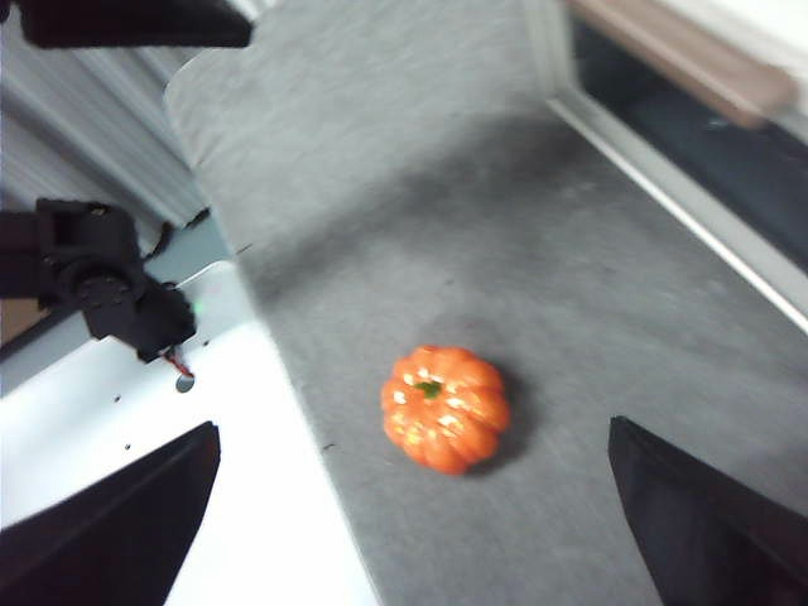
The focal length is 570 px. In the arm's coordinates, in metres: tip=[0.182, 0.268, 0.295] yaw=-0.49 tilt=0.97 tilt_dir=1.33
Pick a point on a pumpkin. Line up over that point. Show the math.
Pumpkin: at (445, 407)
Where the gripper would land: (566, 580)
Error right in the picture ≈ -0.056 m
Error up in the picture ≈ 0.094 m
Picture right, in the arm's axes = (cos(yaw), sin(yaw)) = (cos(-0.49), sin(-0.49)) = (0.882, -0.471)
Picture up, in the arm's axes = (-sin(yaw), cos(yaw)) = (0.471, 0.882)
Move = error right · picture right + error up · picture up = -0.056 · (0.882, -0.471) + 0.094 · (0.471, 0.882) = (-0.005, 0.109) m
New position = tip + move = (0.182, 0.268) + (-0.005, 0.109) = (0.177, 0.377) m
Distance to move = √((-0.005)² + 0.109²) = 0.109 m
Already lined up (within 0.02 m)? 0.109 ≥ 0.02, so no
